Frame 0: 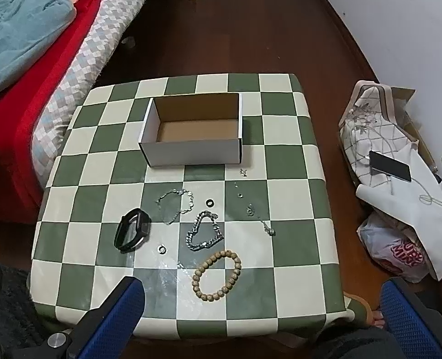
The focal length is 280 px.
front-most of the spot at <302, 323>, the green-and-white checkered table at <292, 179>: the spot at <302, 323>
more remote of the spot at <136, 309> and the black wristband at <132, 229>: the black wristband at <132, 229>
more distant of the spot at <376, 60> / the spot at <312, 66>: the spot at <312, 66>
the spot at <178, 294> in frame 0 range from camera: 41.2 cm
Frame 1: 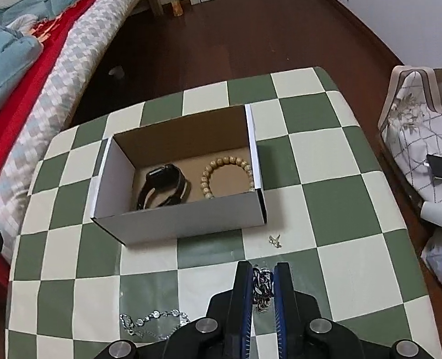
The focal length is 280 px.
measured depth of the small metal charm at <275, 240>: 29.3 cm
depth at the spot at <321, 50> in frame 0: 149.9 cm
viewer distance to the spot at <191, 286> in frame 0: 41.7 cm
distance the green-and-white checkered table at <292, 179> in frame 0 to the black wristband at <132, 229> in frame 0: 30.2 cm
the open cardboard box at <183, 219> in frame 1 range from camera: 28.4 cm
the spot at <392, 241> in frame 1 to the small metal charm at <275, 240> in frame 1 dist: 13.0 cm
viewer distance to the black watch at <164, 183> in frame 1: 35.8 cm
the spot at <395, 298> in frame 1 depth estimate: 22.3 cm
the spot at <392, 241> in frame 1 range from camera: 25.7 cm
